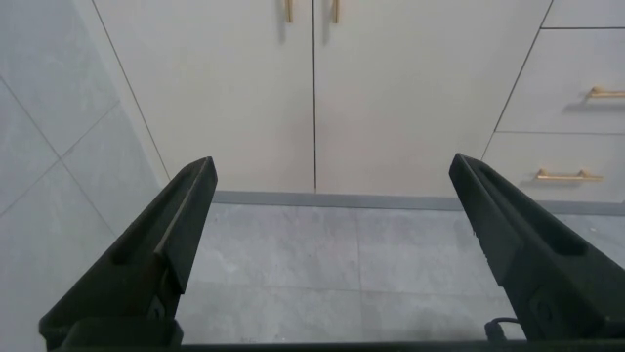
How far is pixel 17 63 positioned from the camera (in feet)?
1.591

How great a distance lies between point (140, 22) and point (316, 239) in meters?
0.664

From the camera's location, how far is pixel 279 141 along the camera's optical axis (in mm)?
776

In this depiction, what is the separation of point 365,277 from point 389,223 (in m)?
0.200

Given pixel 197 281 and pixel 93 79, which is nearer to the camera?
pixel 93 79

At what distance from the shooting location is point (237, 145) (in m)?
0.791

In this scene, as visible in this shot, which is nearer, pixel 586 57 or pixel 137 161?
pixel 586 57

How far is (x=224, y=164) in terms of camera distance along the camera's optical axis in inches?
33.17

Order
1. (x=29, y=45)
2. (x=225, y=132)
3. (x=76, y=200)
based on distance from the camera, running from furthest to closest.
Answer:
(x=225, y=132) → (x=76, y=200) → (x=29, y=45)

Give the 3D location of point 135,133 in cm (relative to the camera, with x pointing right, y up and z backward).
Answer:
(-43.2, 11.6, -78.1)

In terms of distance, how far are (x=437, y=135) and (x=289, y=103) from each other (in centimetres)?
35.0

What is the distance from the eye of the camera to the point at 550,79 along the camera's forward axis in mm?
626

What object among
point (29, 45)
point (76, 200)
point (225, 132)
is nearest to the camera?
point (29, 45)

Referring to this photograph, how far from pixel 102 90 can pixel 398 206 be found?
82.8cm

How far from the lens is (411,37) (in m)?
0.585

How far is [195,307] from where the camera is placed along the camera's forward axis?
2.542ft

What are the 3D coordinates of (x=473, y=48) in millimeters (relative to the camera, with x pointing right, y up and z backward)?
(308, 248, -590)

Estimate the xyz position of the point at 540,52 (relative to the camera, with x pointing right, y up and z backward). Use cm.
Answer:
(43.7, 24.2, -58.9)

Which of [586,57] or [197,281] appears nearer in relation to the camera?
[586,57]

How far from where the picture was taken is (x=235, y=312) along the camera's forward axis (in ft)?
2.514

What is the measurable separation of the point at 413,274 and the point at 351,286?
16.9 cm

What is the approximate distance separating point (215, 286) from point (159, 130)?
1.363 feet

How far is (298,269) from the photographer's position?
847 millimetres
